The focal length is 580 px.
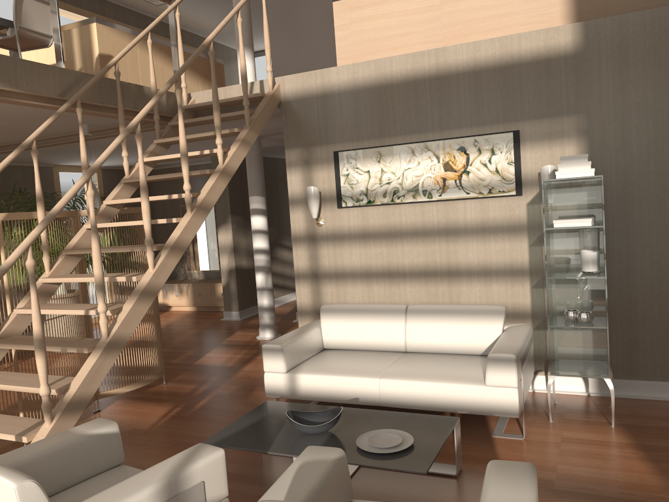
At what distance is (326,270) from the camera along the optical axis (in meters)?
5.13

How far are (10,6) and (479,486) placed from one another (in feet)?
27.1

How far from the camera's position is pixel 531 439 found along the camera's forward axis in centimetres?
360

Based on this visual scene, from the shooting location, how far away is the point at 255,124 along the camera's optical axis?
475cm

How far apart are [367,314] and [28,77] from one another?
2982 mm

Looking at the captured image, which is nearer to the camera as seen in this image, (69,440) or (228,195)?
(69,440)

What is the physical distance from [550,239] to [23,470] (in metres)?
3.41

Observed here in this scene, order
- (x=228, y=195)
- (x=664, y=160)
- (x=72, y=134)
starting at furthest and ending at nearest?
(x=228, y=195), (x=72, y=134), (x=664, y=160)

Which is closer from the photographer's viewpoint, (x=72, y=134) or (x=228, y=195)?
(x=72, y=134)

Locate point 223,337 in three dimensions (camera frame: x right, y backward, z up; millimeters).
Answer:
(-1385, -7204, -1076)

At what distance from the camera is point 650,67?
13.0ft

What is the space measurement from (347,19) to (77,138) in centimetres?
314

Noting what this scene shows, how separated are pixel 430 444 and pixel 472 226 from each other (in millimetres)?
2100

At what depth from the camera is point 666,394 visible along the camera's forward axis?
4107 mm

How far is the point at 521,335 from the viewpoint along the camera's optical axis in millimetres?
3874

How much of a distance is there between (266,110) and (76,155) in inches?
142

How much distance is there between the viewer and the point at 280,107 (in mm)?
5155

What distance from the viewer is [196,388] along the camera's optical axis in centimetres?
516

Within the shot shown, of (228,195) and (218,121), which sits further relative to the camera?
(228,195)

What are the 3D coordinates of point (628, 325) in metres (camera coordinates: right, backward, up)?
(2.12, -4.17, -0.54)

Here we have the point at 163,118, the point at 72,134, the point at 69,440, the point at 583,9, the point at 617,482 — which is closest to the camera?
the point at 69,440

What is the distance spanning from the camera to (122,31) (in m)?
6.27

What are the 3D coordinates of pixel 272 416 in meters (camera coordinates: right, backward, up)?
(-0.37, -3.47, -0.99)
